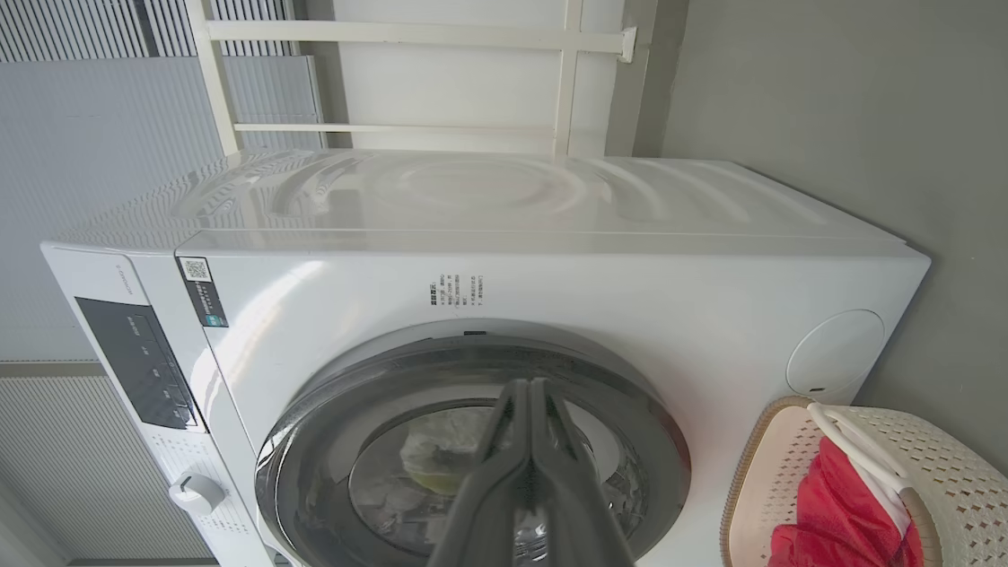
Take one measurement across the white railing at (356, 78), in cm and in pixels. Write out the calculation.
True size ≈ 72.7 cm
Opposite edges: (204, 78), (574, 78)
Apparent size = 574 - 204 = 370 px
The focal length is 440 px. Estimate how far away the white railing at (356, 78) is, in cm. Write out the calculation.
Distance = focal length × true size / apparent size = 440 × 72.7 / 370 = 86.5 cm
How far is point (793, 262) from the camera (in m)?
0.366
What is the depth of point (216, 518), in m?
0.527
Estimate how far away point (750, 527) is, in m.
0.525
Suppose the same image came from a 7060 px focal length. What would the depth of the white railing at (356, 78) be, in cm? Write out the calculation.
Distance = focal length × true size / apparent size = 7060 × 72.7 / 370 = 1387.2 cm
